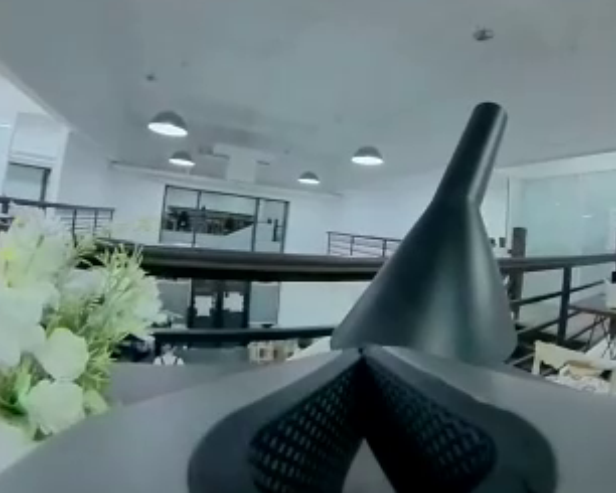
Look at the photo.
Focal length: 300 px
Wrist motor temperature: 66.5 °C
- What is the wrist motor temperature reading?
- The wrist motor temperature is 66.5 °C.
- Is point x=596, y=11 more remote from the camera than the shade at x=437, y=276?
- yep
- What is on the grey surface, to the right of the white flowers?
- A black funnel-shaped object
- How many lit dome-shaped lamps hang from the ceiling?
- There are four lit dome-shaped lamps.
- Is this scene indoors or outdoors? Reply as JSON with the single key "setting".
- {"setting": "indoors"}
